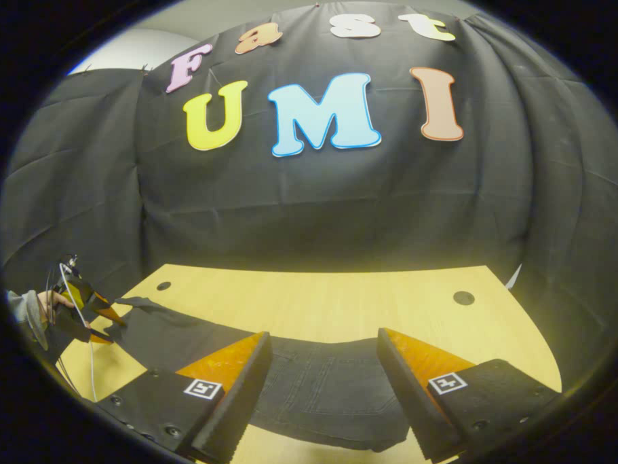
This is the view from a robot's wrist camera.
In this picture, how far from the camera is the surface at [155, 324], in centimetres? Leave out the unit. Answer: 37.8
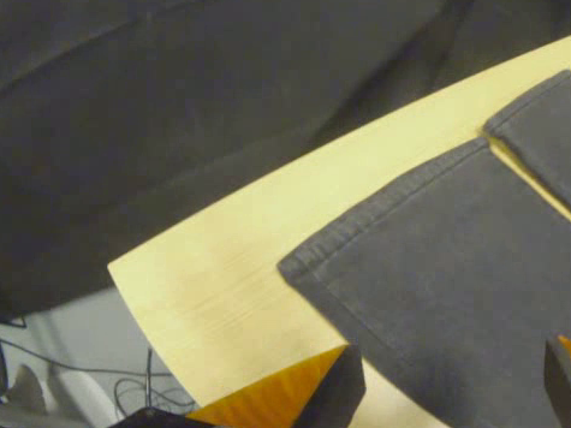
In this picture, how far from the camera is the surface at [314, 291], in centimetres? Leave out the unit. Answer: 28.6
